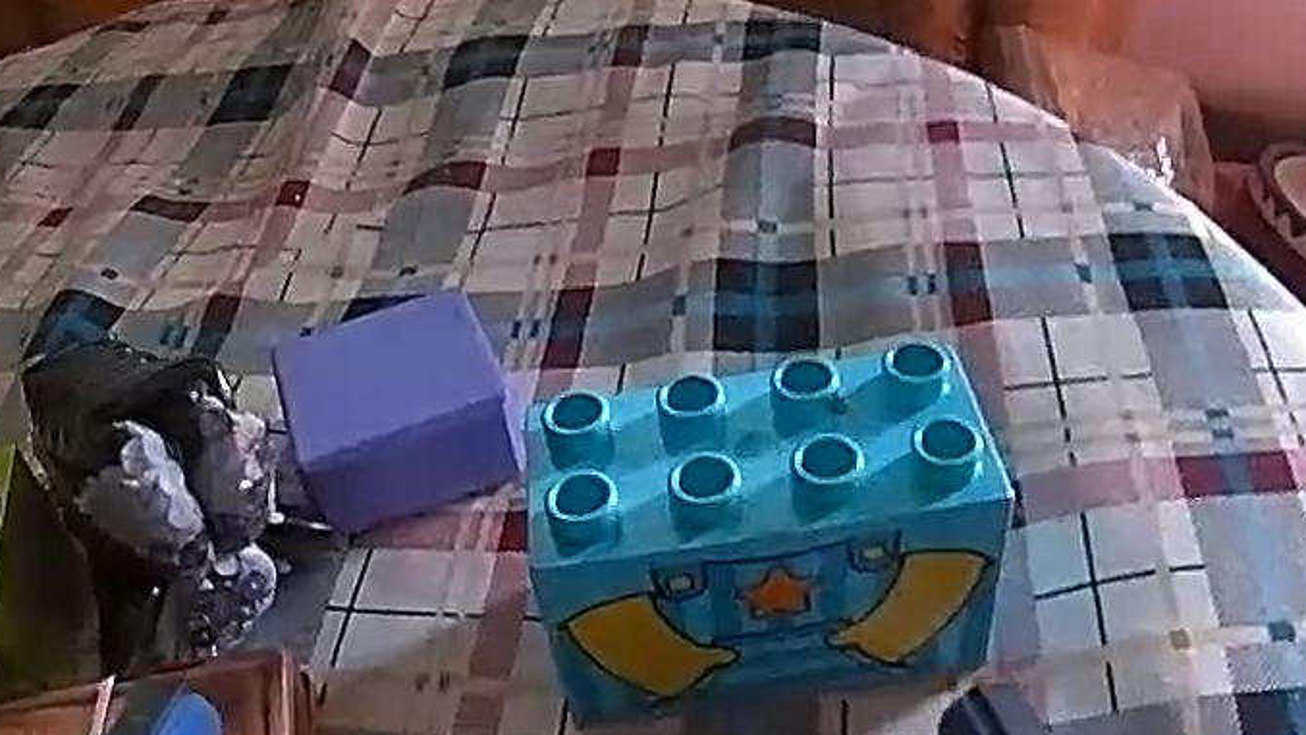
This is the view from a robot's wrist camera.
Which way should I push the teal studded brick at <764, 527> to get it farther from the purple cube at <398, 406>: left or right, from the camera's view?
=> Right.
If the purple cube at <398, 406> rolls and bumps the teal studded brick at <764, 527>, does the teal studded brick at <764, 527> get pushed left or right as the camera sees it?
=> Right.
